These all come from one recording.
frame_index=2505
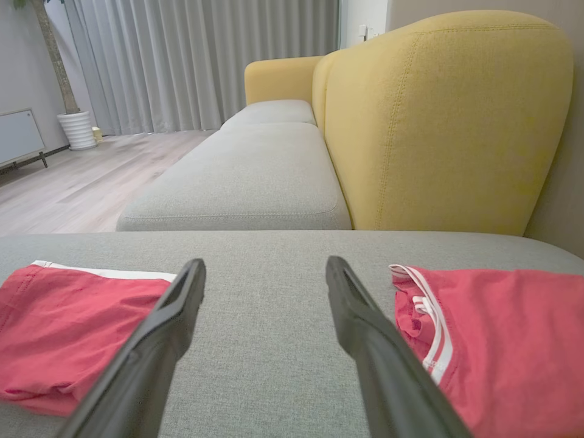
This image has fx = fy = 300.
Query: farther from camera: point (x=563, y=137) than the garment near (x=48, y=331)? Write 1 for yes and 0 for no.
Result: 1
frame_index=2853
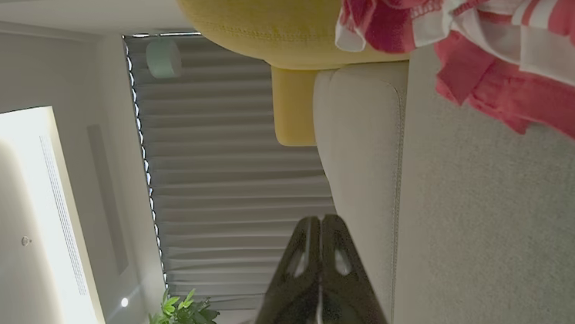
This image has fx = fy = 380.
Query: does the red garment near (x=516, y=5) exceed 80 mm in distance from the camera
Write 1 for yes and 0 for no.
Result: 1
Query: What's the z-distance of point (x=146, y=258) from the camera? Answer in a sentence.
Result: From the viewpoint of this photo, point (x=146, y=258) is 4344 mm away.
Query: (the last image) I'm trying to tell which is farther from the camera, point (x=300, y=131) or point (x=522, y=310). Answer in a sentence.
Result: Of point (x=300, y=131) and point (x=522, y=310), the one with the larger depth is point (x=300, y=131).
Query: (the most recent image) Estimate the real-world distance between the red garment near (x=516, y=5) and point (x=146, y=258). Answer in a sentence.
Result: distance from the red garment near (x=516, y=5) to point (x=146, y=258) is roughly 4665 mm
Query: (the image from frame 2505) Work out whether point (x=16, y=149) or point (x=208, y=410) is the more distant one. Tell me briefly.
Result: For point (x=16, y=149) versus point (x=208, y=410), the deeper object is point (x=16, y=149).
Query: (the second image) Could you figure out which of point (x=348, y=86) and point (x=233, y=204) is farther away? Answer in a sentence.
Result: Of point (x=348, y=86) and point (x=233, y=204), the camera is farther from point (x=233, y=204).
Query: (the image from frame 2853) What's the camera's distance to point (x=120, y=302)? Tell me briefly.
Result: The depth of point (x=120, y=302) is 4049 mm.
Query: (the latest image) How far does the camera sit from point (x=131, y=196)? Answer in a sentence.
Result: The distance from the camera to point (x=131, y=196) comes out to 4180 mm.
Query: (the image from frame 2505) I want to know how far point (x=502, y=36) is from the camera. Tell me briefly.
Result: Judging by eye, point (x=502, y=36) is 485 mm from the camera.
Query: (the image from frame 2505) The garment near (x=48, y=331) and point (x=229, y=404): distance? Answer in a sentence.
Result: The estimated distance from point (x=229, y=404) to the garment near (x=48, y=331) is 172 mm.
